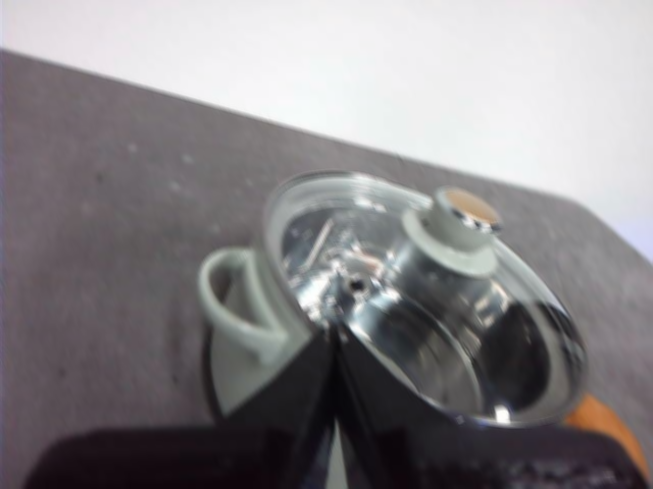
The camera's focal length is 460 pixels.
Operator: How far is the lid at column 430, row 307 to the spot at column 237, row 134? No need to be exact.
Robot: 42 cm.
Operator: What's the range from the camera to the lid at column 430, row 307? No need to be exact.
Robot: 42 cm.
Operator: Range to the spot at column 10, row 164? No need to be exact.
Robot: 45 cm.
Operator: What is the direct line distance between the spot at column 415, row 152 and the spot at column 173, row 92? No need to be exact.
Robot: 46 cm.
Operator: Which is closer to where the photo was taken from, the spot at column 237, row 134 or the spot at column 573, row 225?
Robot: The spot at column 237, row 134.
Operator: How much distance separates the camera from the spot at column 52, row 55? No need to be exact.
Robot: 65 cm.
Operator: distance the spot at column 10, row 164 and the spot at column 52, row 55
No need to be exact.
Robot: 28 cm.
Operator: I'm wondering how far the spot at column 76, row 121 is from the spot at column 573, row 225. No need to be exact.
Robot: 93 cm.
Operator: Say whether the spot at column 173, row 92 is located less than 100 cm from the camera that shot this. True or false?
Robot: True.
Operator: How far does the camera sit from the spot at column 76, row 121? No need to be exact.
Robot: 56 cm.
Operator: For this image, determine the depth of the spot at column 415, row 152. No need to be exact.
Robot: 92 cm.
